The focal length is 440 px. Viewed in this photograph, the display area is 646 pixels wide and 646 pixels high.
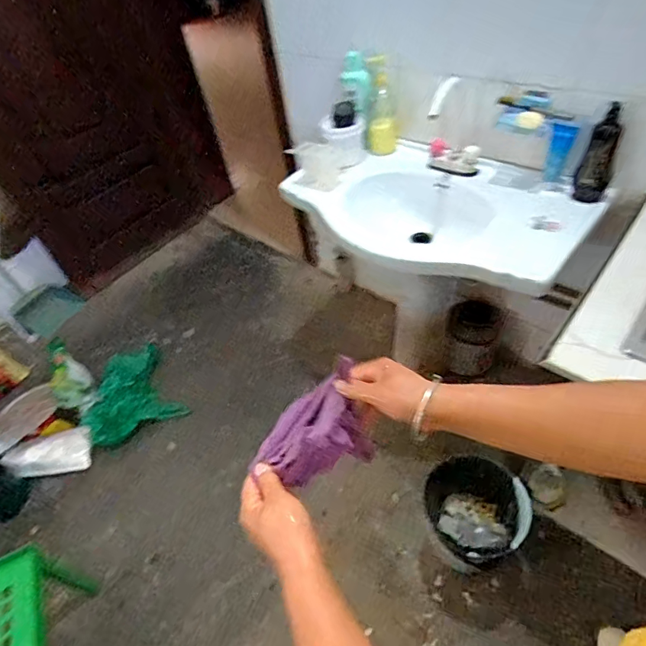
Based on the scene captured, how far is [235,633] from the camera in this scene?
4.059ft

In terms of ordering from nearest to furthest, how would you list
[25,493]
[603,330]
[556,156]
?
[556,156] → [603,330] → [25,493]

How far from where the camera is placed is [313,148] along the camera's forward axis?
122.5cm

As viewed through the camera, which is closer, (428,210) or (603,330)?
(603,330)

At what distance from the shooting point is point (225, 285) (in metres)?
2.08

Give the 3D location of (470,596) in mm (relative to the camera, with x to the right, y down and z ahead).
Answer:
(394, 731, 1179)

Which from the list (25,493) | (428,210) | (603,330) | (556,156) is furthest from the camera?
(25,493)

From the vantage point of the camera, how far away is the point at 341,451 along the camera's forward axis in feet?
1.56

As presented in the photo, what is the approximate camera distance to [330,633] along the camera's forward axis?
0.34m

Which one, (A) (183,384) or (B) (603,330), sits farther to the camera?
(A) (183,384)

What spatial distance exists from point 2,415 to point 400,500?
4.740 feet

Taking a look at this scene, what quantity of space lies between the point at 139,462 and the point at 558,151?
64.49 inches

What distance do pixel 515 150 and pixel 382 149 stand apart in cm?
36.3

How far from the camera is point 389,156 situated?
128.3cm

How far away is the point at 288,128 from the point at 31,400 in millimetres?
1511

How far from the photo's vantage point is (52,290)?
91.92 inches

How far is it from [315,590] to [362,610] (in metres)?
1.02

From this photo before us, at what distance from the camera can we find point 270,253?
84.40 inches

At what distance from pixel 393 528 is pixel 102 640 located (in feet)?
2.89

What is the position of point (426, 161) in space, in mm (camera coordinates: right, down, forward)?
(295, -459, 1256)

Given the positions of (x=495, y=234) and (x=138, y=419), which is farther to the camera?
(x=138, y=419)

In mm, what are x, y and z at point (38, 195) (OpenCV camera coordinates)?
(-1369, -614, 2126)

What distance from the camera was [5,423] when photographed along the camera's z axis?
1.61m
